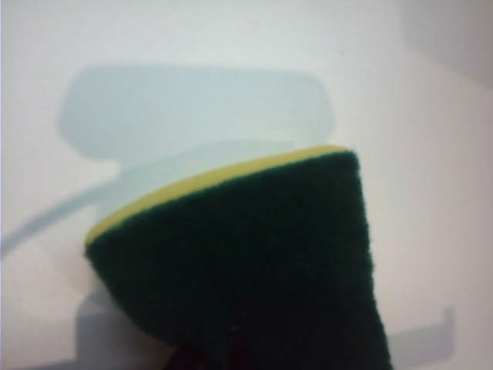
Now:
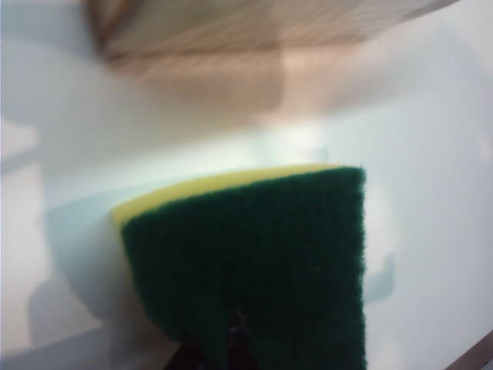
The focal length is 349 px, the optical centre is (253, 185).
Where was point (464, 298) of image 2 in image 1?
out of view
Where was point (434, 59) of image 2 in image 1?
out of view
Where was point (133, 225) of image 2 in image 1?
on the gripper
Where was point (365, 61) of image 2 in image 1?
out of view
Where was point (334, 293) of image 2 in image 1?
on the gripper
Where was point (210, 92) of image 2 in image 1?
out of view
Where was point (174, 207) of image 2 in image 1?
moved
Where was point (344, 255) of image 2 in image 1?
on the gripper
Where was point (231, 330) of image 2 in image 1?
on the gripper
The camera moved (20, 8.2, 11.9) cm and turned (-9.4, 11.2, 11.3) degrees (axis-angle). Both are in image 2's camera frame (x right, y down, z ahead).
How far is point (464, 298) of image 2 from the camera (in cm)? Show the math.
Same point in image 1: out of view, so can't triangulate
Depth by eye ≈ 18.0 cm
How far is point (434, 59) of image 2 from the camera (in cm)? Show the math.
Same point in image 1: out of view, so can't triangulate
Depth by eye ≈ 15.3 cm
